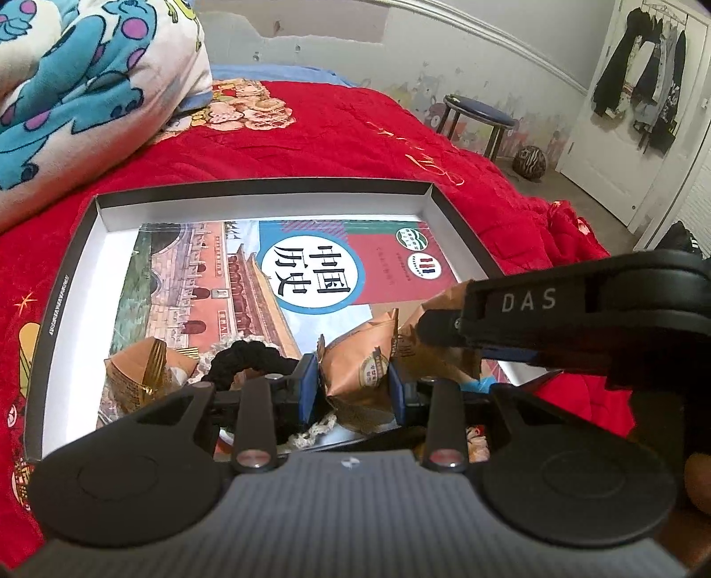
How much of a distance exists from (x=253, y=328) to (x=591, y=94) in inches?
120.03

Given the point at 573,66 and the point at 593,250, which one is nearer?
the point at 593,250

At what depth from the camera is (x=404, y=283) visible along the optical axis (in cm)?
25.9

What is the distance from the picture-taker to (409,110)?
1360 millimetres

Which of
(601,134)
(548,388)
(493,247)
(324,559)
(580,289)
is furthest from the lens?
(601,134)

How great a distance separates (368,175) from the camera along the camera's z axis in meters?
0.375

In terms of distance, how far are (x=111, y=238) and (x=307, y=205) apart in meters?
0.181

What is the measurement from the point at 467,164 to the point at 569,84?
2.265 metres

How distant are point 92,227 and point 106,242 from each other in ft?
0.071

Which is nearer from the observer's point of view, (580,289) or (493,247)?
(580,289)

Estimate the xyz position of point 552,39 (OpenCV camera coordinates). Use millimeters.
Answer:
(1258, -1526, 1356)

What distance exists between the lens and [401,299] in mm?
248

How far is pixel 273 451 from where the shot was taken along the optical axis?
6.3cm

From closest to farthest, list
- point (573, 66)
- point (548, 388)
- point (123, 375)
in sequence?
point (123, 375)
point (548, 388)
point (573, 66)

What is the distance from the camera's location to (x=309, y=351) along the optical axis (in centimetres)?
20.3

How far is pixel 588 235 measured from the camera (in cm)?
39.4

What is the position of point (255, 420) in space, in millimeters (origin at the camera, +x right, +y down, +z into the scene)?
(-24, 34, 74)

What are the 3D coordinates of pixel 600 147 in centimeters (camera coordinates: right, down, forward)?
(203.4, -110.4, 197.1)

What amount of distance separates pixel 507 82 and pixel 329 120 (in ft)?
5.350

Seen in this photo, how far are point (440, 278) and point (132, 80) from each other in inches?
14.94

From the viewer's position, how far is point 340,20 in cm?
93.0

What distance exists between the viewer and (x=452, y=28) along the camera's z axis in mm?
1118

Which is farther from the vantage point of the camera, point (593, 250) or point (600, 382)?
point (593, 250)
